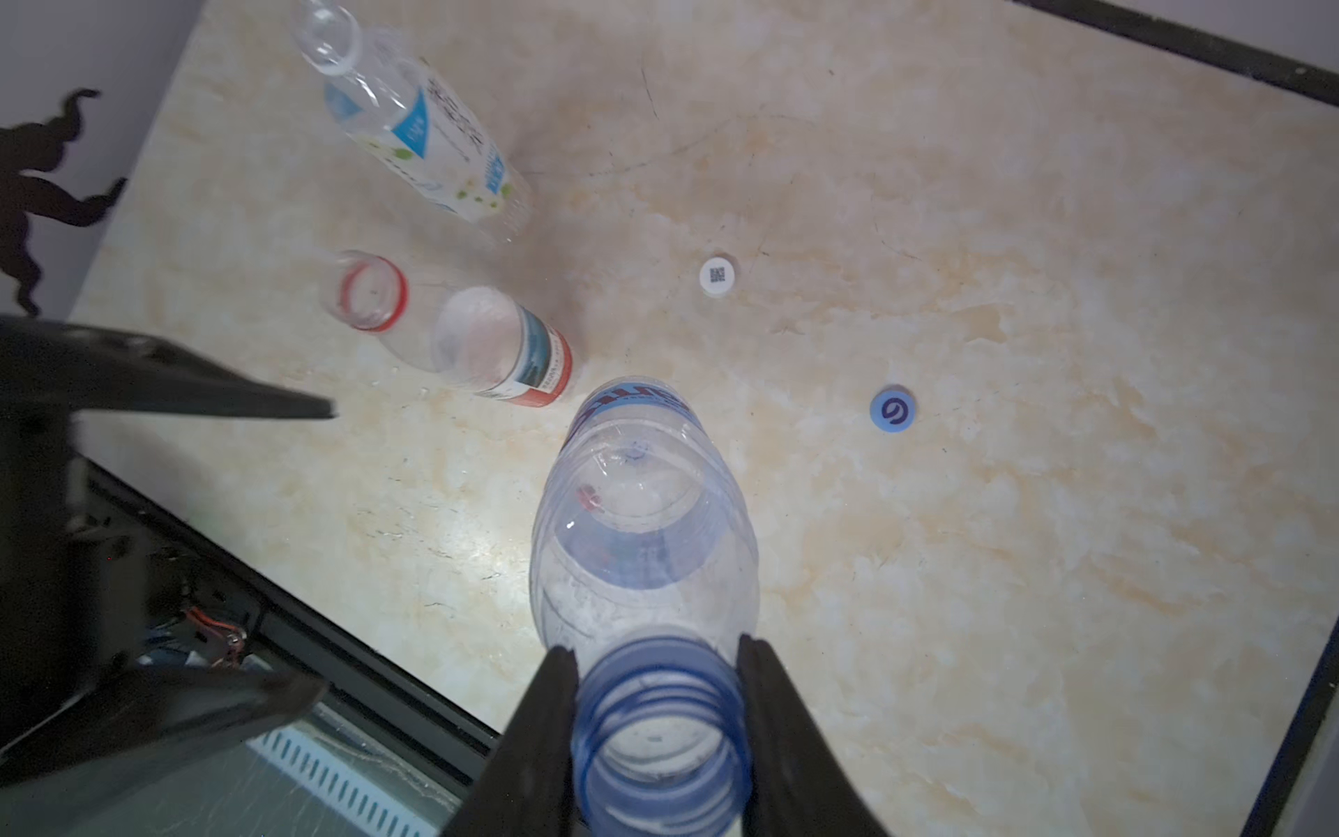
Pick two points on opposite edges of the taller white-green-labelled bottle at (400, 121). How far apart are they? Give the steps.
Actual span ≈ 5.9 cm
Opposite edges: (369, 151), (444, 82)
Apparent span = √((444 - 369)² + (151 - 82)²) = 102 px
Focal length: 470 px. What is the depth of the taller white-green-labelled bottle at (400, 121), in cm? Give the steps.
Depth = focal length × actual span / apparent span = 470 × 5.9 / 102 = 27.2 cm
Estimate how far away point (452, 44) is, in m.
0.451
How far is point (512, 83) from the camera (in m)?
0.440
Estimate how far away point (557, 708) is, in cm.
6.7
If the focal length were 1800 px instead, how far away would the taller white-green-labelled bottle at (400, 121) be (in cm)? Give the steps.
Depth = focal length × actual span / apparent span = 1800 × 5.9 / 102 = 104.1 cm
